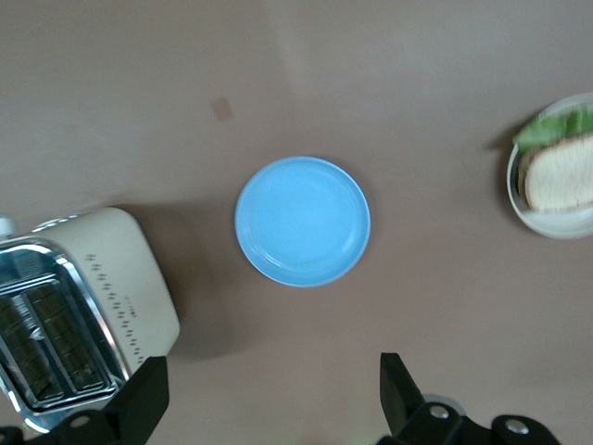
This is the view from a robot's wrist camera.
Where in the image can you see a cream toaster? Answer: (83, 315)
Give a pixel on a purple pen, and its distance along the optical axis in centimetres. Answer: I don't see any purple pen in this image.
Give the pixel coordinates of the blue plate. Answer: (302, 221)
Where in the image do you see the beige plate, and how far from the camera (in centimetres)? Answer: (556, 223), 53.5cm
Give me the depth of the sandwich. Measure in centimetres. Reply in plain English. Answer: Depth: 50.9cm.
